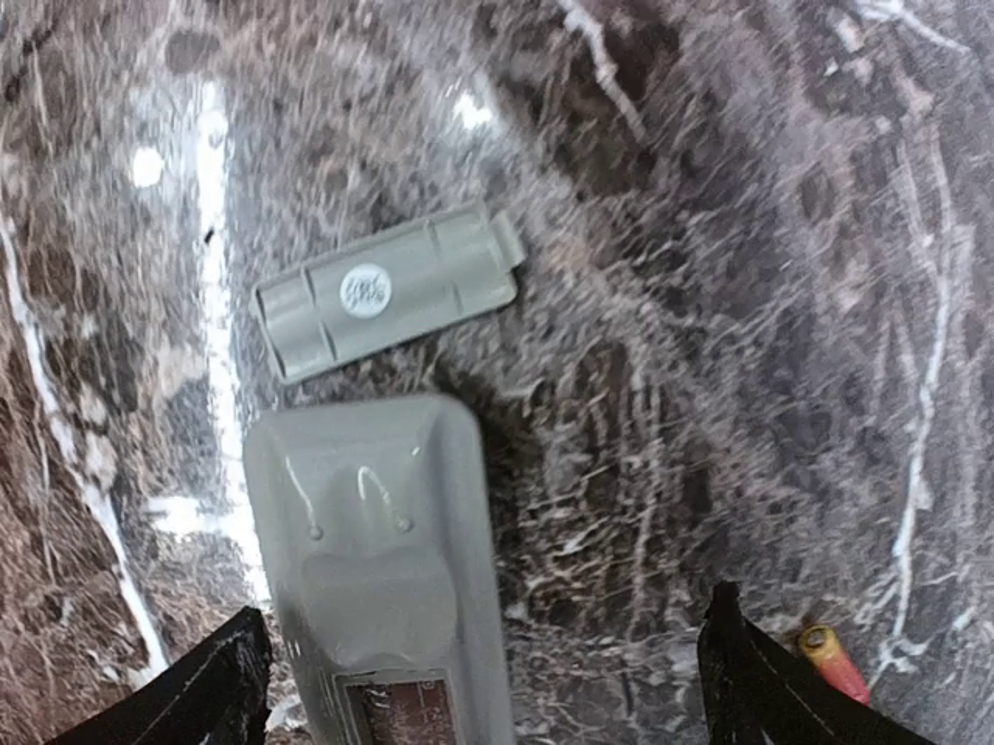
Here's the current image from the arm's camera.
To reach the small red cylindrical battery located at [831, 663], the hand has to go right.
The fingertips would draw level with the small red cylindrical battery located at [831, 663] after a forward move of 0.3 inches.
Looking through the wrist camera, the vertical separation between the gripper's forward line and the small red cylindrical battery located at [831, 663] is 1.7 inches down.
